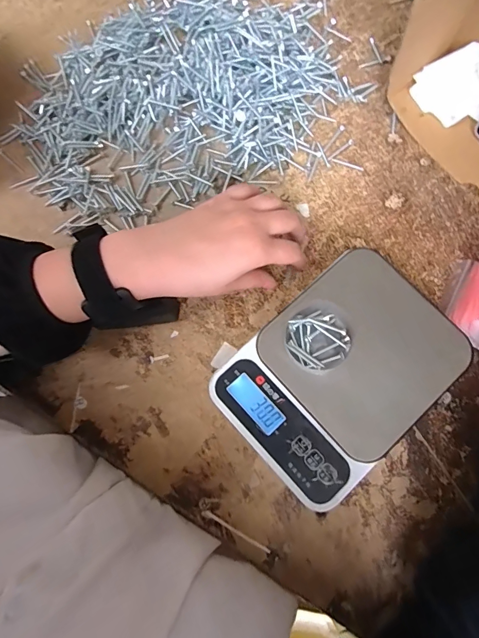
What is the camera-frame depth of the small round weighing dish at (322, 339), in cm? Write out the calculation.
Edges: (285, 340), (351, 340)
Physical size across the line of sight ≈ 5.5 cm
Size in the image = 351 − 285 = 66 px
Focal length ≈ 380 px
Depth = focal length × physical size / size in the image = 380 × 5.5 / 66 = 31.7 cm
